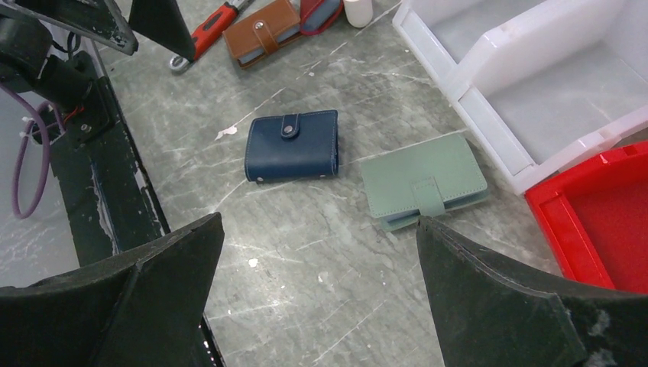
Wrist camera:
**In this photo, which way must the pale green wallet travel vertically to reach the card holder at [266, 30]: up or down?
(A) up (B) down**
A

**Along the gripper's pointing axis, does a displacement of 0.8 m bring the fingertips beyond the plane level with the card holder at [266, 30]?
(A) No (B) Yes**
B

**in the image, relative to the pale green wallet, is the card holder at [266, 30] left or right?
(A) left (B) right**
A

